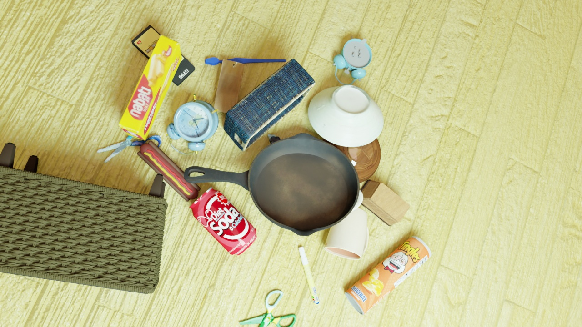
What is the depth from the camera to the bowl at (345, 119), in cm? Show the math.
Edge pixels: (307, 116), (383, 116)
Actual size across the view ~ 16.9 cm
Size in the image = 383 - 307 = 76 px
Focal length ~ 420 px
Depth = focal length * actual size / size in the image = 420 * 16.9 / 76 = 93.4 cm
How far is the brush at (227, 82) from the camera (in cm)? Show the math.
Edge pixels: (233, 61), (223, 112)
Actual size across the view ~ 11.6 cm
Size in the image = sqrt((233 - 223)**2 + (112 - 61)**2) = 52 px
Depth = focal length * actual size / size in the image = 420 * 11.6 / 52 = 93.7 cm
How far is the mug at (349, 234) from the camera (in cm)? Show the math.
Edge pixels: (358, 208), (358, 259)
Actual size across the view ~ 11.5 cm
Size in the image = 259 - 208 = 51 px
Depth = focal length * actual size / size in the image = 420 * 11.5 / 51 = 94.7 cm
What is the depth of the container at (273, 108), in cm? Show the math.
Edge pixels: (229, 137), (306, 71)
Actual size across the view ~ 21.3 cm
Size in the image = sqrt((306 - 229)**2 + (137 - 71)**2) = 101 px
Depth = focal length * actual size / size in the image = 420 * 21.3 / 101 = 88.6 cm
